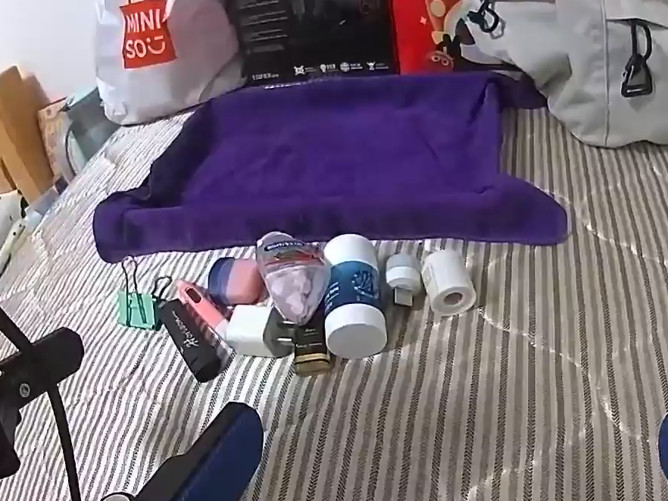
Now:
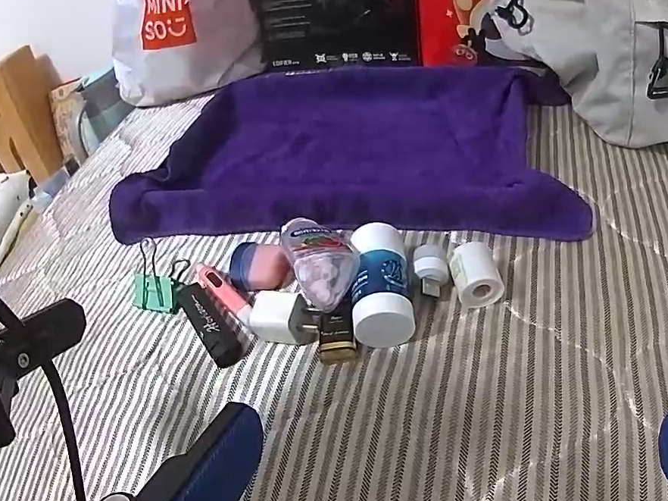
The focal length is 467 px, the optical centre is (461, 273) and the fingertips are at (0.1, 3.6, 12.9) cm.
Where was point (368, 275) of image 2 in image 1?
[339, 287]
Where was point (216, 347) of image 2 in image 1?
[196, 362]
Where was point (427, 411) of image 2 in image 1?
[400, 420]
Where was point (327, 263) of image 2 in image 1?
[301, 276]
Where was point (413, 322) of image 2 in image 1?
[385, 332]
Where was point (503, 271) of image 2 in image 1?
[476, 278]
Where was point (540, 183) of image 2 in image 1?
[513, 187]
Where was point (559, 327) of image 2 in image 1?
[533, 331]
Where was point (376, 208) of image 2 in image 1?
[350, 218]
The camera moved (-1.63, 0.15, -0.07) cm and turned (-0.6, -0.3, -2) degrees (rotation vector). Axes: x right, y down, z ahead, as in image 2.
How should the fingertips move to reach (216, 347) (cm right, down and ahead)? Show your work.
Match in image 1: (196, 362)
Lens distortion: too large to triangulate
Depth ≈ 26.2 cm
Right of the camera ≈ -15.4 cm
Down from the camera ≈ 4.6 cm
From the fingertips = (right, down, depth) - fingertips = (-15.4, 4.6, 26.2) - (0.1, 3.6, 12.9) = (-15.5, 1.0, 13.3) cm
Between the fingers? no
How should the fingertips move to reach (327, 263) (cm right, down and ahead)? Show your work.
Match in image 1: (301, 276)
Lens distortion: too large to triangulate
Depth ≈ 26.3 cm
Right of the camera ≈ -7.8 cm
Down from the camera ≈ -0.6 cm
From the fingertips = (right, down, depth) - fingertips = (-7.8, -0.6, 26.3) - (0.1, 3.6, 12.9) = (-7.9, -4.2, 13.4) cm
Between the fingers? no
